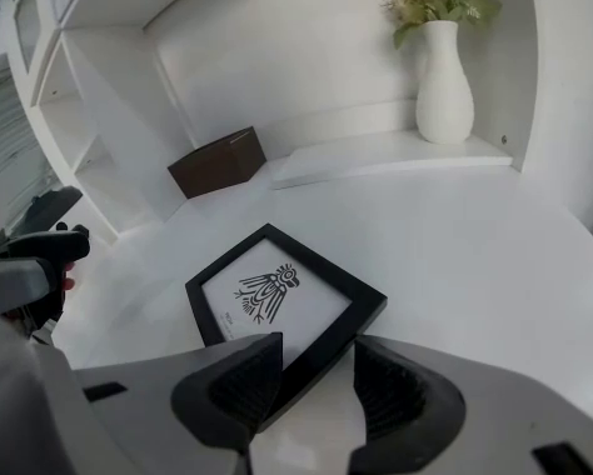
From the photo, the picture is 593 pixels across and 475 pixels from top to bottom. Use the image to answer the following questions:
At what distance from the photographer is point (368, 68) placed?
0.990 feet

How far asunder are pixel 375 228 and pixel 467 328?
0.12 m

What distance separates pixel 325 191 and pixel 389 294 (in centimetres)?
17.7

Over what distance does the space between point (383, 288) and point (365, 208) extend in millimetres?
107

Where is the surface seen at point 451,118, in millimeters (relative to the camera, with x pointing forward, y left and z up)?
(212, -237, 195)

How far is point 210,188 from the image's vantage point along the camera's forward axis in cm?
43.6

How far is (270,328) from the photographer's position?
0.454 feet

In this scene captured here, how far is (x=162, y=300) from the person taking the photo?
214mm

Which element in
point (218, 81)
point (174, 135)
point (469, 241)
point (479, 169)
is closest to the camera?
point (469, 241)

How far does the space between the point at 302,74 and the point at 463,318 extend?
0.49m

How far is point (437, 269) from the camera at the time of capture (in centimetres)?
12.5

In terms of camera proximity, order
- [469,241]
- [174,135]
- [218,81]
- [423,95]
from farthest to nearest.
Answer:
[174,135], [218,81], [423,95], [469,241]

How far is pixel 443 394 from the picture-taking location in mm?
35

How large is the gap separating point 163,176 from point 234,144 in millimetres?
203

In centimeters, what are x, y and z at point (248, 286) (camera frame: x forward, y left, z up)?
(16.5, 4.3, -4.4)

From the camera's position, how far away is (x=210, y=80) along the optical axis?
1.258 feet

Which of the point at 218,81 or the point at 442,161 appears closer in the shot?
the point at 442,161

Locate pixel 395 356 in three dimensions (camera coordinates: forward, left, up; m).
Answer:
(0.064, -0.040, -0.050)

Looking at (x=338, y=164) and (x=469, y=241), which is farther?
(x=338, y=164)

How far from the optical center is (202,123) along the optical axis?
0.47m

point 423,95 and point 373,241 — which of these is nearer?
point 373,241

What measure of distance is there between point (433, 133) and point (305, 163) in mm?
233

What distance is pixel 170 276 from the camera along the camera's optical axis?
0.800 ft
